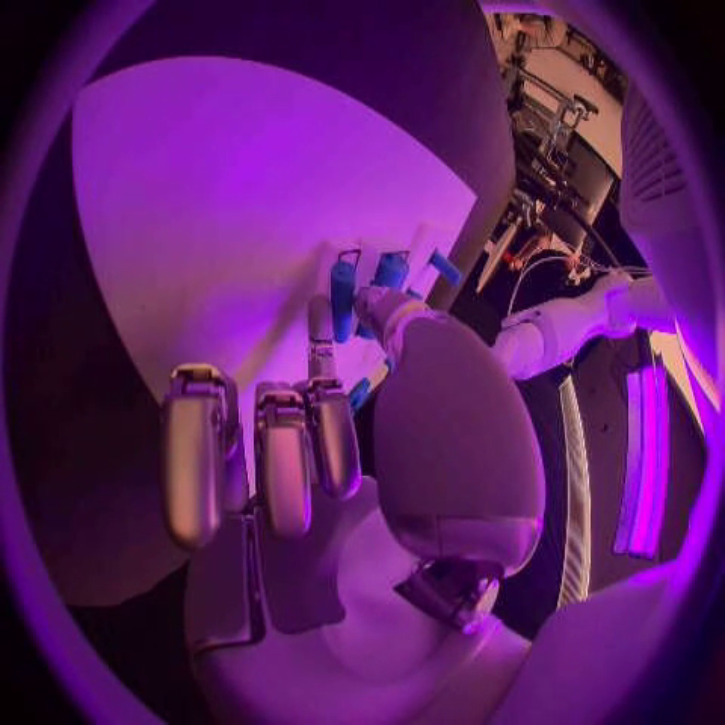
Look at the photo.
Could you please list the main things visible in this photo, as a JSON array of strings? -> ["robotic hand with metallic fingers", "blue cylindrical pieces", "pale table surface", "white robotic arm part", "cables and metal equipment in the background"]
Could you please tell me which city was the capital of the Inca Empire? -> Cusco was the capital of the Inca Empire.
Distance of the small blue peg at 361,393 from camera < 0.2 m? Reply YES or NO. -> NO
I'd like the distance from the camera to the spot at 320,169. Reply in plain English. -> Looking through the camera, the spot at 320,169 is about 0.081 m away.
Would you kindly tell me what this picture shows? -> Under purple light, a robotic hand reaches toward some blue cylindrical pieces at the edge of a pale surface, with cables and equipment in the background.
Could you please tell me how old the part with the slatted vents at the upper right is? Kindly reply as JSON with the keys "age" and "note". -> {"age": null, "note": "The age of this part can't be told from the photo."}
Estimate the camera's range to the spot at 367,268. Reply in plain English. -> Relative to the camera, the spot at 367,268 sits at a depth of 0.134 m.
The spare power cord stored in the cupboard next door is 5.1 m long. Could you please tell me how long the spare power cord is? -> It is 5.1 m long.
